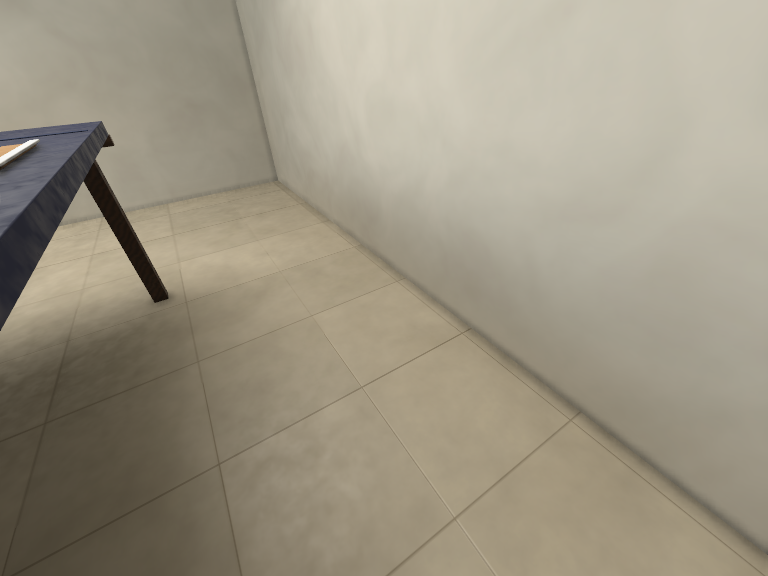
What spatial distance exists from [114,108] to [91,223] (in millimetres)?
846

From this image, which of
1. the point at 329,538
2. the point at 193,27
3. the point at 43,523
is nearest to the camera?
the point at 329,538

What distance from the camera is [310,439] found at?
0.928 metres

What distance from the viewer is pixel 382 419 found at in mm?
969

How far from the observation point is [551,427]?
92.2cm

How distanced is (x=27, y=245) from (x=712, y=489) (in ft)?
4.312

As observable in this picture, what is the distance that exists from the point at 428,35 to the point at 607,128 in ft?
2.020

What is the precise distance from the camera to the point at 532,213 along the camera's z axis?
865 mm

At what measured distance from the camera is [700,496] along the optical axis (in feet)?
2.449

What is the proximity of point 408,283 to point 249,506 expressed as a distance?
3.432ft

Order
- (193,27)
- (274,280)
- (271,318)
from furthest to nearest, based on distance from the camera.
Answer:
(193,27) → (274,280) → (271,318)

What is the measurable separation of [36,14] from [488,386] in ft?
10.490

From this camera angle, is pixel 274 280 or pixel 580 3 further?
pixel 274 280

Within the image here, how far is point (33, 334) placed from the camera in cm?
137.6

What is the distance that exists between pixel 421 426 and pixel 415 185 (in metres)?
0.872

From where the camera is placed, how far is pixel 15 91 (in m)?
1.986

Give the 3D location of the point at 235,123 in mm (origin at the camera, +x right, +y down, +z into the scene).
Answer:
(-1239, -1373, 2674)

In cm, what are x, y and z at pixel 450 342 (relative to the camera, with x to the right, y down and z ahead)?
(25.2, 20.7, 121.6)

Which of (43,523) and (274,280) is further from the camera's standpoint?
(274,280)

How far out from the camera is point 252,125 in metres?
2.746

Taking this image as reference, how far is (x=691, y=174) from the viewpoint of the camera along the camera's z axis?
0.568m

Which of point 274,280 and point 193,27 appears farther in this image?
point 193,27

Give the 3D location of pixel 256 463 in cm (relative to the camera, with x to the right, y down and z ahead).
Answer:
(-35.0, 48.2, 87.9)
